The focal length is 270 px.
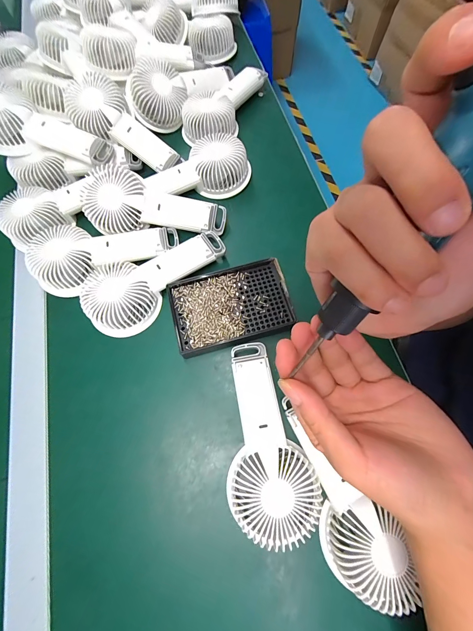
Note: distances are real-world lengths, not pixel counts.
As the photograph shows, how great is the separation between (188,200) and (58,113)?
252 millimetres

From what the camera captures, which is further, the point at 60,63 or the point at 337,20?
the point at 337,20

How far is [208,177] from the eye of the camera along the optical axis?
14.48 inches

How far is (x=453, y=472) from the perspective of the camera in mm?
156

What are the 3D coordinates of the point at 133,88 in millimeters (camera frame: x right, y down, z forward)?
(-148, -327, 384)

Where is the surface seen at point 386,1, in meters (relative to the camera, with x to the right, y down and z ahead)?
(0.679, -1.422, 1.206)

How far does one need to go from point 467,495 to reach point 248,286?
0.825 feet

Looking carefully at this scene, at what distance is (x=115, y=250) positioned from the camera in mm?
332

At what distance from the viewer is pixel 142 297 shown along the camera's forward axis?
0.312 meters

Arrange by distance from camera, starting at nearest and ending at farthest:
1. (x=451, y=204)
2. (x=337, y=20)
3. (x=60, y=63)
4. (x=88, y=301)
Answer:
1. (x=451, y=204)
2. (x=88, y=301)
3. (x=60, y=63)
4. (x=337, y=20)

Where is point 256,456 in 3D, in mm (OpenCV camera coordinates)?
(18, 130, 244)

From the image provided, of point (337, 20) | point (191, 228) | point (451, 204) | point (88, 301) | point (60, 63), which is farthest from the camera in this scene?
point (337, 20)

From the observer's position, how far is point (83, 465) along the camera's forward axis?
0.925ft

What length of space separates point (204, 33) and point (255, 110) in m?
0.160

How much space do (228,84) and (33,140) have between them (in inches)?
11.67

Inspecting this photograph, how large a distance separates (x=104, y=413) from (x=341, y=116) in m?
1.886

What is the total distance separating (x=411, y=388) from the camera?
7.28 inches

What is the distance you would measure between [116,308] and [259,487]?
232 millimetres

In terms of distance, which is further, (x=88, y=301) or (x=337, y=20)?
(x=337, y=20)

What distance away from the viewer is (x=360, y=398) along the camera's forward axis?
19.1 cm

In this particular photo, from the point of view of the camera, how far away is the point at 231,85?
0.419m

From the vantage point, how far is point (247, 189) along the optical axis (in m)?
0.398
